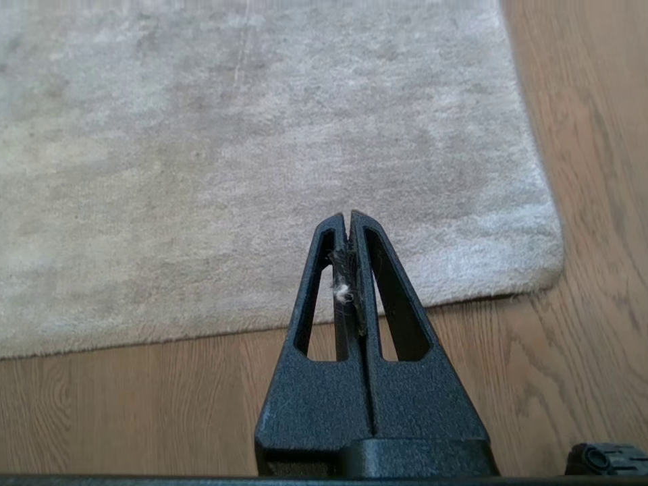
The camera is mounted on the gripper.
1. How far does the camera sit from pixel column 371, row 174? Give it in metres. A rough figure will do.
~0.69 m.
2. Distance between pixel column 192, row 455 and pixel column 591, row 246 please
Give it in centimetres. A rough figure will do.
~66 cm.
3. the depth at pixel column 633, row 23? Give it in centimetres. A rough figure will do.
~76 cm.
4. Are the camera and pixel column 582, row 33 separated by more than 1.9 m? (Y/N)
N.
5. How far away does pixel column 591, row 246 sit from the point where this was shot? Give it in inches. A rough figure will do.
~26 in.
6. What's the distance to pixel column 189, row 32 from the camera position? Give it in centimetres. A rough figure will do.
~77 cm.
